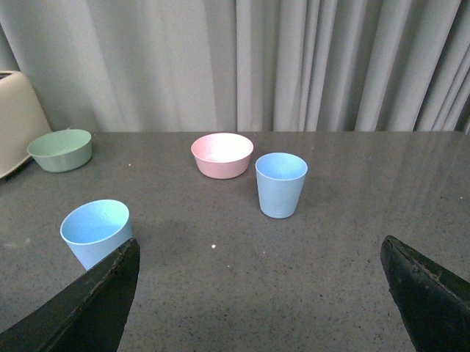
Question: If the arm must grab whichever item is horizontally nearer the left edge of the image, which does it take, the blue cup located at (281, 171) or the toaster?
Answer: the toaster

Question: Would denying that the blue cup is to the left of the toaster be a mistake?
Answer: no

